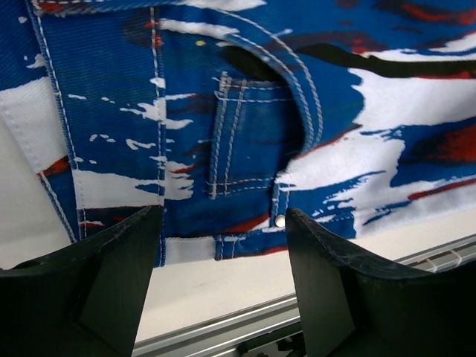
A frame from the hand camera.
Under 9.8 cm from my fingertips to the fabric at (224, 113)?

yes

